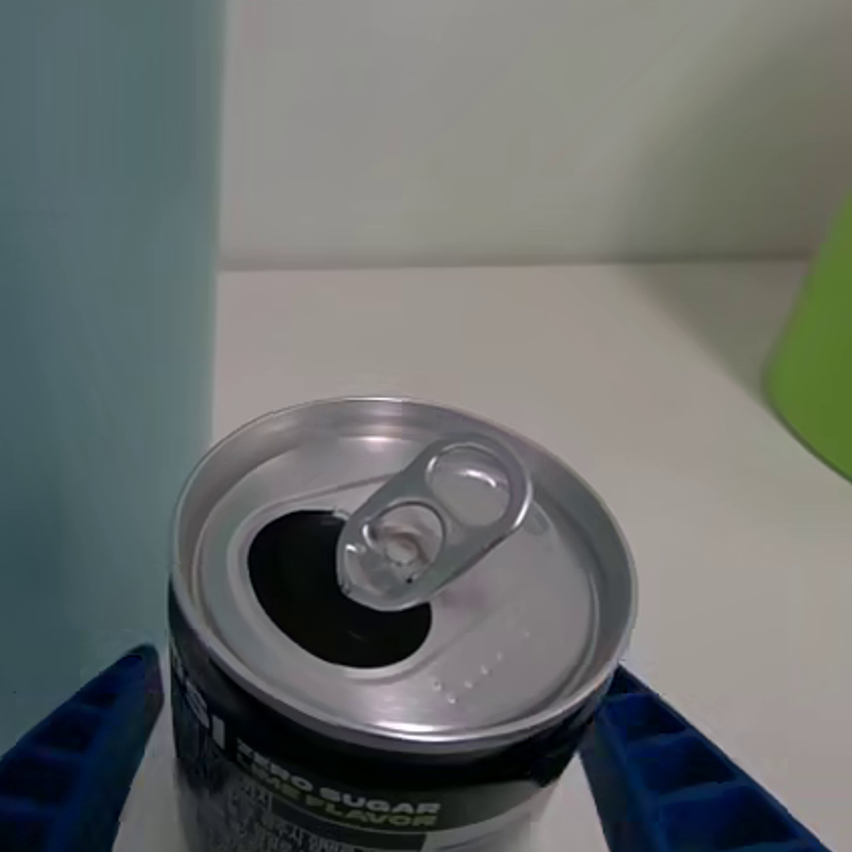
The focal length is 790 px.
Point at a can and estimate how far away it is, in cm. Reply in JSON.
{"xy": [370, 666], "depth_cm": 7.9}
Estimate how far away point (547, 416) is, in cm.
29.9
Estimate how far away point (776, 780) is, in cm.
18.7
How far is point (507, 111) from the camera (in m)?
0.35
